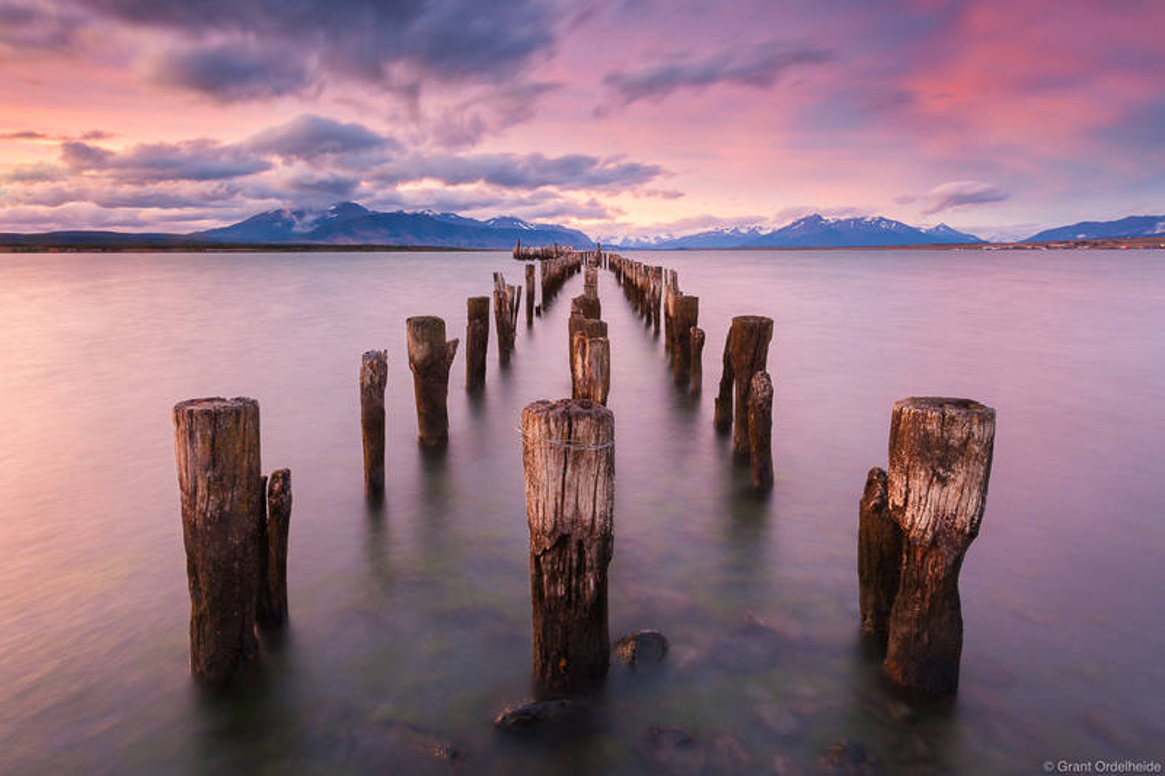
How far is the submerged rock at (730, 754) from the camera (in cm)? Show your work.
Opposite edges: (711, 756), (753, 756)
Physical span: about 21.1 cm
Apparent span = 753 - 711 = 42 px
Focal length: about 670 px
Distance from the camera = focal length * physical span / apparent span = 670 * 21.1 / 42 = 336.6 cm
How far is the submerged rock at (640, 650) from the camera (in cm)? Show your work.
Opposite edges: (613, 654), (667, 641)
Physical span: about 32.9 cm
Apparent span = sqrt((667 - 613)^2 + (654 - 641)^2) = 56 px
Distance from the camera = focal length * physical span / apparent span = 670 * 32.9 / 56 = 393.6 cm
